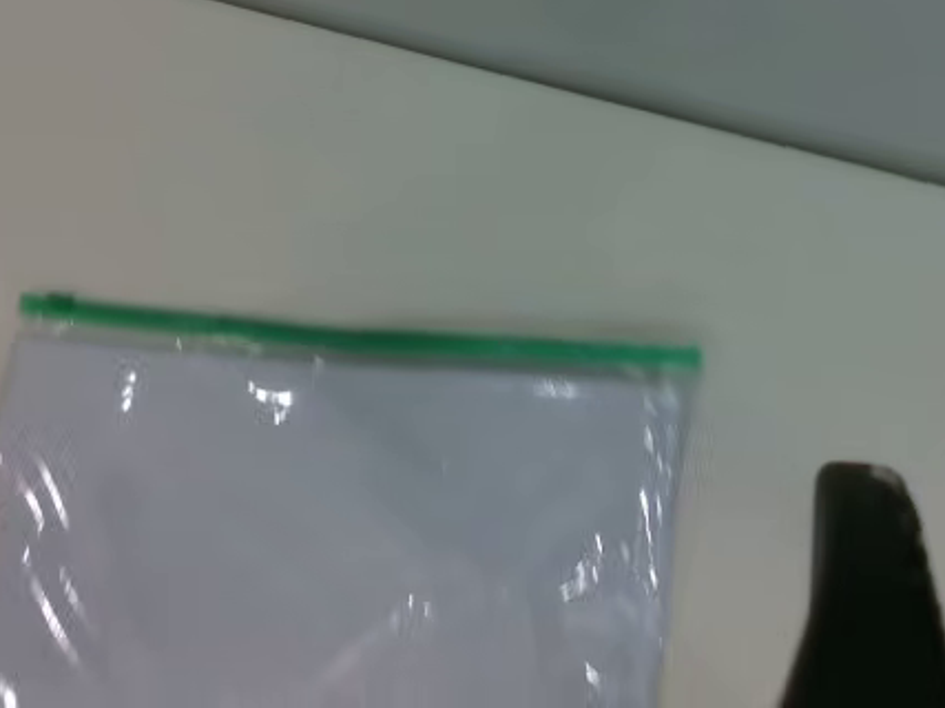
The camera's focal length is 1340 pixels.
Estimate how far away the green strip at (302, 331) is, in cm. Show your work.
Physical size ≈ 32.8 cm
Opposite edges: (20, 308), (699, 365)
Size in pixels = √((699 − 20)² + (365 − 308)²) = 681 px
Depth = focal length × physical size ÷ size in pixels = 1340 × 32.8 ÷ 681 = 64.5 cm
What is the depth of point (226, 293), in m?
0.657
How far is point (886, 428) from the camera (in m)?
0.624
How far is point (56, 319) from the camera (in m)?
0.653
